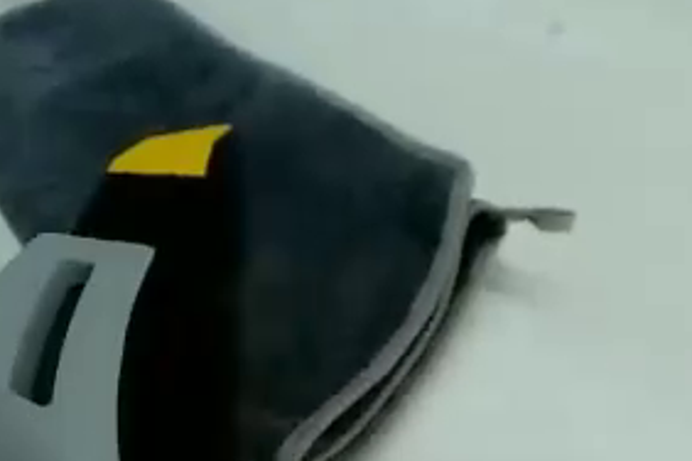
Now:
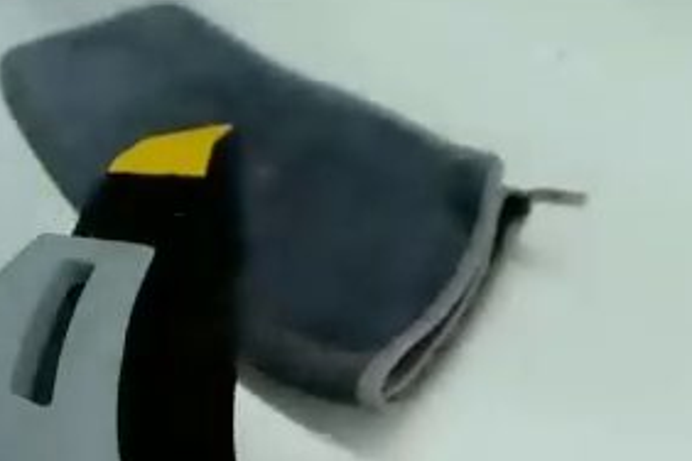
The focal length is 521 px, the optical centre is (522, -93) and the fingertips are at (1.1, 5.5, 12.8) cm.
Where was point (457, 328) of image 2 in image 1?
[409, 377]
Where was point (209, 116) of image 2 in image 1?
[150, 110]
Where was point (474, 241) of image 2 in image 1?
[436, 266]
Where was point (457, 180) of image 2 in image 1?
[417, 191]
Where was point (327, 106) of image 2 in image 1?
[279, 98]
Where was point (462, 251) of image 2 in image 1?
[418, 283]
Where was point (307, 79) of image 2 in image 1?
[260, 65]
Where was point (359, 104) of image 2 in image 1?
[315, 94]
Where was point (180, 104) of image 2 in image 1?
[117, 95]
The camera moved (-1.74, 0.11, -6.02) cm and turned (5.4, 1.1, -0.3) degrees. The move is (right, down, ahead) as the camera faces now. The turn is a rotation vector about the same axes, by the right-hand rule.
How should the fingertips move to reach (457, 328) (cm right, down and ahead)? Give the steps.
Same point in image 1: (409, 377)
Lens distortion: too large to triangulate
Depth by eye ~ 18.6 cm
Right of the camera ~ -3.1 cm
Down from the camera ~ 20.0 cm
Offset = (right, down, depth) - fingertips = (-3.1, 20.0, 18.6) - (1.1, 5.5, 12.8) = (-4.2, 14.5, 5.8) cm
Between the fingers? no
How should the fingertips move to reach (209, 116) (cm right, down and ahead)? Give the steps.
Same point in image 1: (150, 110)
Lens distortion: too large to triangulate
Depth by eye ~ 25.0 cm
Right of the camera ~ -18.6 cm
Down from the camera ~ 12.4 cm
Offset = (right, down, depth) - fingertips = (-18.6, 12.4, 25.0) - (1.1, 5.5, 12.8) = (-19.7, 6.9, 12.2) cm
Between the fingers? no
